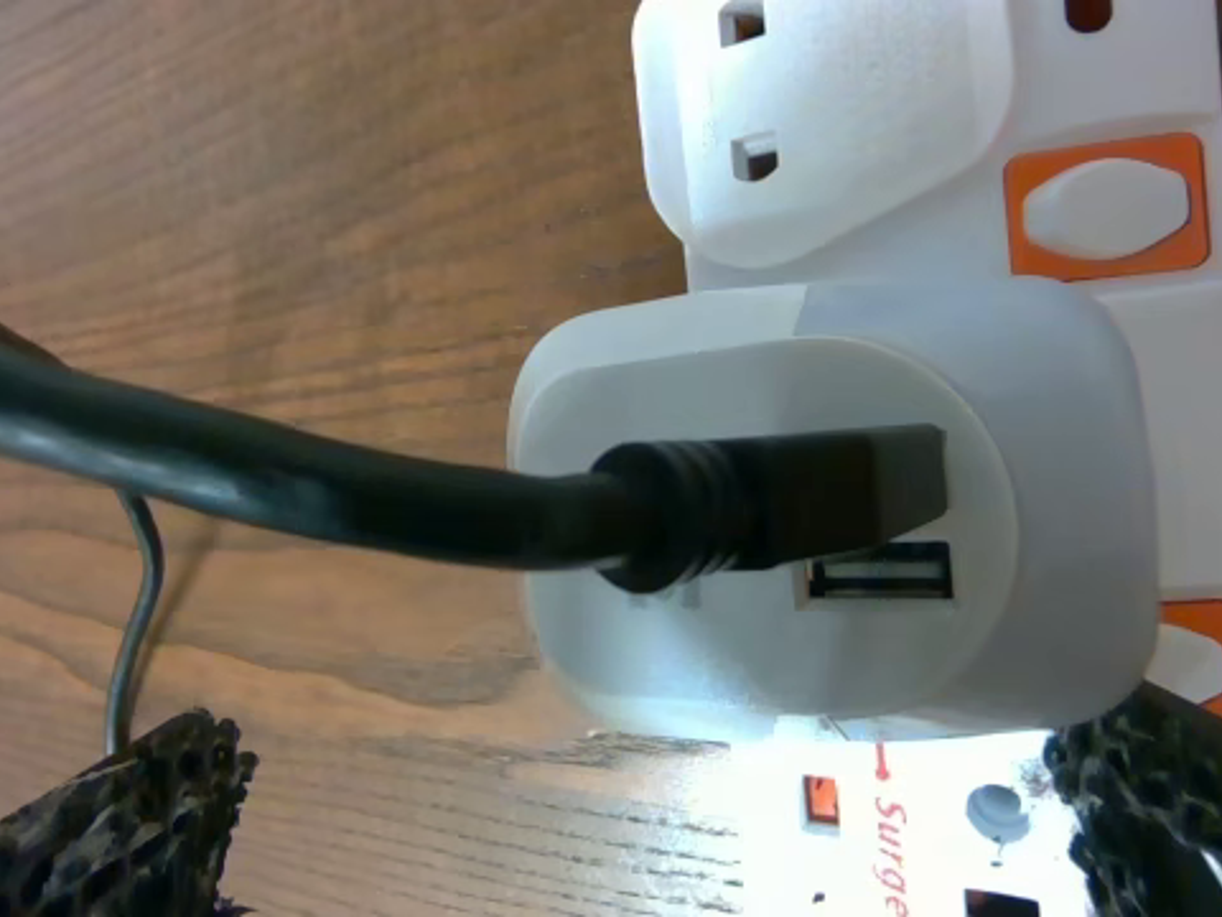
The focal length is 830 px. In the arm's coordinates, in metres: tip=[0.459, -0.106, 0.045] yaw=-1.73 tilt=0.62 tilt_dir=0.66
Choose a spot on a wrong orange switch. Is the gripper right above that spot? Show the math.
Wrong orange switch: at (1106, 210)
Where the gripper would land: (612, 757)
Offset right in the image ≈ 0.050 m
Offset up in the image ≈ 0.063 m
Image right, in the arm's axes = (cos(yaw), sin(yaw)) = (cos(-1.73), sin(-1.73)) = (-0.159, -0.987)
Image up, in the arm's axes = (-sin(yaw), cos(yaw)) = (0.987, -0.159)
Move = offset right · image right + offset up · image up = 0.050 · (-0.159, -0.987) + 0.063 · (0.987, -0.159) = (0.054, -0.059) m
Target = tip + move = (0.459, -0.106) + (0.054, -0.059) = (0.513, -0.165) m
Distance to move = √(0.054² + (-0.059)²) = 0.080 m
Lined up (within 0.02 m)? 0.080 ≥ 0.02, so no
